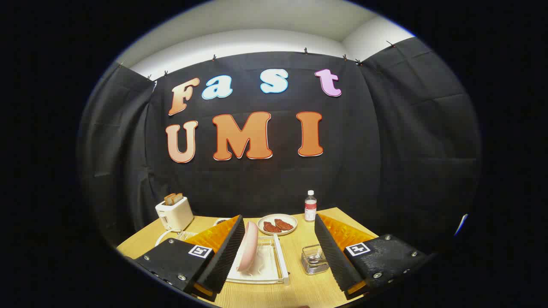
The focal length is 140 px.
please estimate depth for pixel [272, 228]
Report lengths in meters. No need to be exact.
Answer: 0.57 metres.
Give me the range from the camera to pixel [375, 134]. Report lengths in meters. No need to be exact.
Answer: 0.76 metres.
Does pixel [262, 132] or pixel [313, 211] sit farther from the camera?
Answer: Pixel [262, 132].
